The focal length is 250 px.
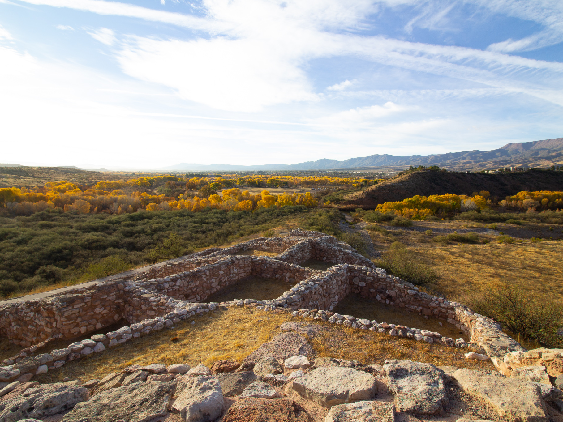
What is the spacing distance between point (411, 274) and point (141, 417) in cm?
1064

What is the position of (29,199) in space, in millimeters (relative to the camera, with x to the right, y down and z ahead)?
(-27021, -1203, 27983)

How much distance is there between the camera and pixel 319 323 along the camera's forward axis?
6114mm

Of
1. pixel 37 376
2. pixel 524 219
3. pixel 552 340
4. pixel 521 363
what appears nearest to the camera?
pixel 521 363

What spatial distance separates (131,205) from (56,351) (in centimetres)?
3069

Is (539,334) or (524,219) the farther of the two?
(524,219)

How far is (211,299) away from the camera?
933 cm

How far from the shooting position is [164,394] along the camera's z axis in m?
3.17

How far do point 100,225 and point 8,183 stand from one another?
117ft

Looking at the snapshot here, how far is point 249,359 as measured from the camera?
15.1 ft

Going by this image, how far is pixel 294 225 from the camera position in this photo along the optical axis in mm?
22386

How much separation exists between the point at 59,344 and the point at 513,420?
9.35 m

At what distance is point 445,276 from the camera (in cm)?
1276

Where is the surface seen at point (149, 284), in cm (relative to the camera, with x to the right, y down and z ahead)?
(-430, 241, 831)

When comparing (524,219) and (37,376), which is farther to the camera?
(524,219)

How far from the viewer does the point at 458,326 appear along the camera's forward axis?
23.0 feet

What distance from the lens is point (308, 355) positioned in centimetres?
463

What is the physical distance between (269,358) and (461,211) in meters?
42.4

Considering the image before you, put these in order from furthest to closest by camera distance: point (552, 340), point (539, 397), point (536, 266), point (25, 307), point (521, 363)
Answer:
point (536, 266) → point (25, 307) → point (552, 340) → point (521, 363) → point (539, 397)

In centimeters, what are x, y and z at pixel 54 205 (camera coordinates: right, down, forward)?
(-2480, -61, 2836)

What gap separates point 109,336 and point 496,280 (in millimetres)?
16216

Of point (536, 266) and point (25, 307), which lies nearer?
point (25, 307)

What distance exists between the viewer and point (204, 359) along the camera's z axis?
4951mm
